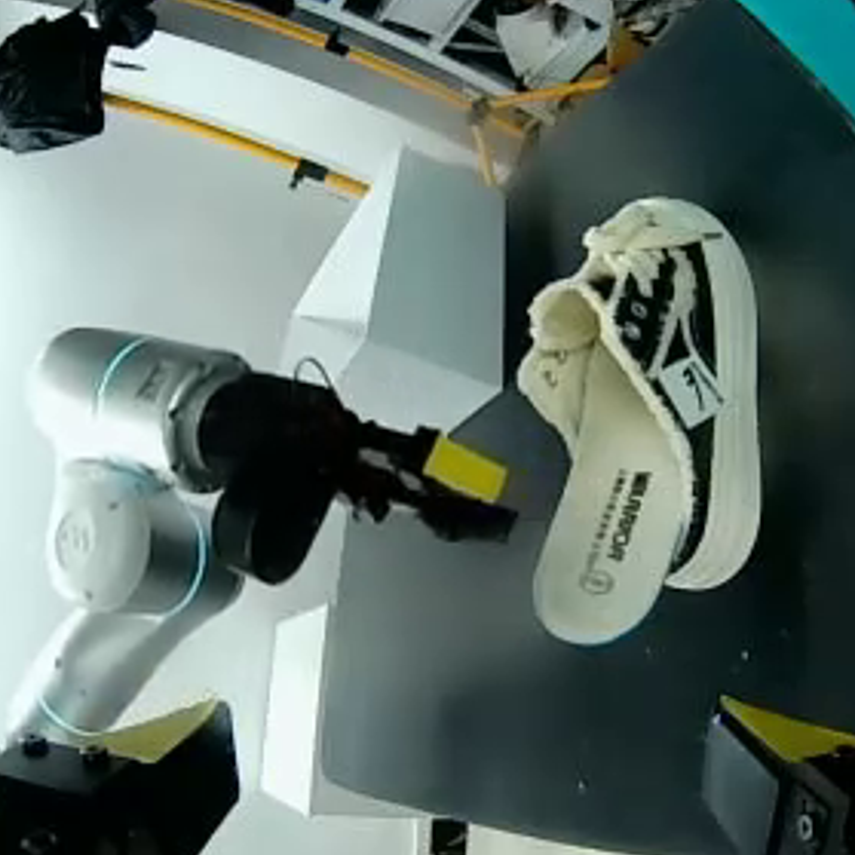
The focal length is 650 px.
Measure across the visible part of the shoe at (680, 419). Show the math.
Real span ≈ 11.6 cm
Endpoints: (550, 422), (759, 418)
Span in pixels = sqrt((759 - 550)^2 + (422 - 418)^2) = 209 px
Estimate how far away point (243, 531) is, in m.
0.338
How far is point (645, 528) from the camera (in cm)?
30.3
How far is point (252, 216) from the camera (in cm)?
184.4
